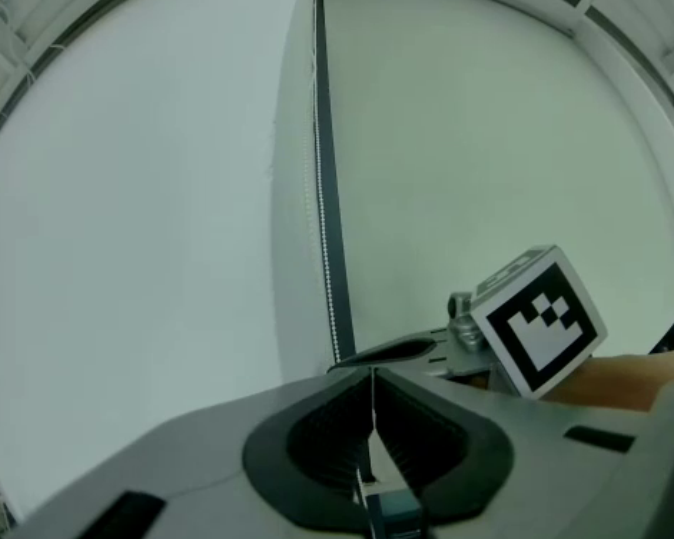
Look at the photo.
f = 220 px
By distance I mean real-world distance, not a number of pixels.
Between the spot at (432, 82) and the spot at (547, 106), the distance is 356 millimeters.
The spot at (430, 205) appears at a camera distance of 352 millimeters.
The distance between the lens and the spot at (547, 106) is 334 millimeters.
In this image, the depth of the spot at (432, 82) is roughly 381 millimeters.
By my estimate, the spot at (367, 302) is 353 millimeters from the camera.
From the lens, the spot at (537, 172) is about 324 millimeters away.
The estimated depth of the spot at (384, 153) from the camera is 377 millimeters.
